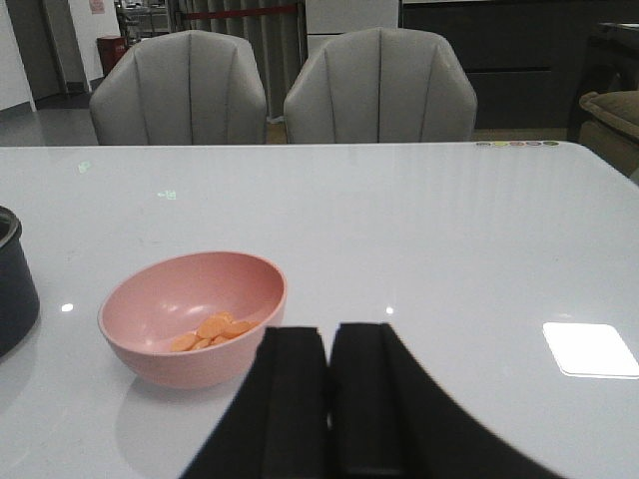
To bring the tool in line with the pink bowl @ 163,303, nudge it left.
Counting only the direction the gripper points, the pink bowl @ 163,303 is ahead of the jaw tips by 10in.
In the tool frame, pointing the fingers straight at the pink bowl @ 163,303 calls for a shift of 5in to the left and 5in down.
